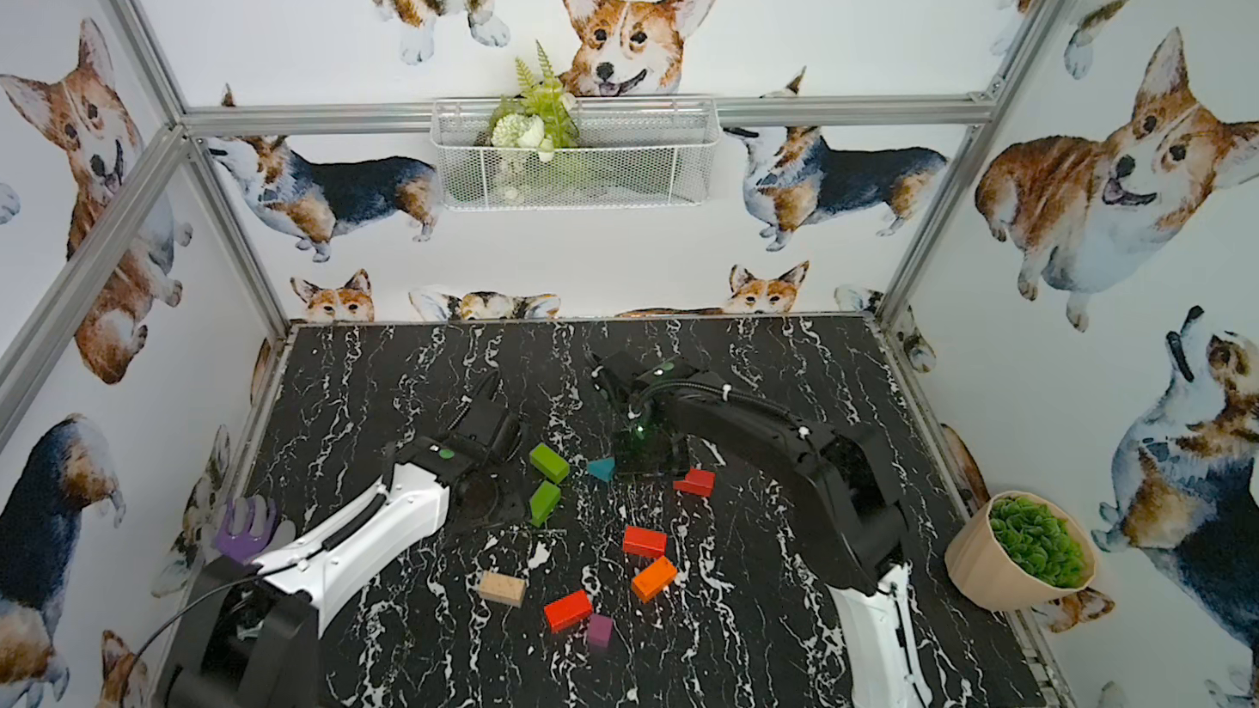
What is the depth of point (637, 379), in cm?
73.0
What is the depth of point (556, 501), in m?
0.990
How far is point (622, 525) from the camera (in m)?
0.968
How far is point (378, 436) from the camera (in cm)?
108.2
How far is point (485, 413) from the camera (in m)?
0.702
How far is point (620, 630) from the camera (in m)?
0.868
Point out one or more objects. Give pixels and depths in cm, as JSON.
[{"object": "orange block", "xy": [656, 579], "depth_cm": 88.8}, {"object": "purple cube block", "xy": [601, 627], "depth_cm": 86.2}, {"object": "red block", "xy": [564, 613], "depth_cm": 85.6}, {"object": "natural wood block", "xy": [505, 589], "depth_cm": 87.7}, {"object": "red block", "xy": [639, 542], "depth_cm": 92.3}]
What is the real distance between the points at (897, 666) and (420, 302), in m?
0.977
